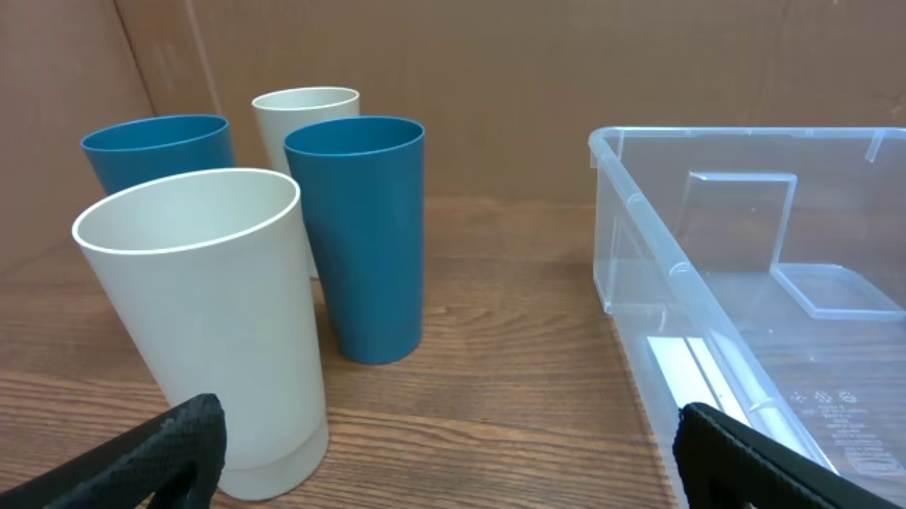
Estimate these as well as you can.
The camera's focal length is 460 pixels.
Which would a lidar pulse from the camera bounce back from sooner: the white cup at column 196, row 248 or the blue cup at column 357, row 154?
the white cup

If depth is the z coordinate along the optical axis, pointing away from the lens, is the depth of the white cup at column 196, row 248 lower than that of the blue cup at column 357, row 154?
yes

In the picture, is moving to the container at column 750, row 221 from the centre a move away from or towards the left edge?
away from

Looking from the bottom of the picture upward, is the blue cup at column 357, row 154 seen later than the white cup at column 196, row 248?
yes

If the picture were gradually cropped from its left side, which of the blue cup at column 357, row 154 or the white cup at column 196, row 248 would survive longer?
the blue cup

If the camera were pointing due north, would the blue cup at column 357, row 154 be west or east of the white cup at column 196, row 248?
east

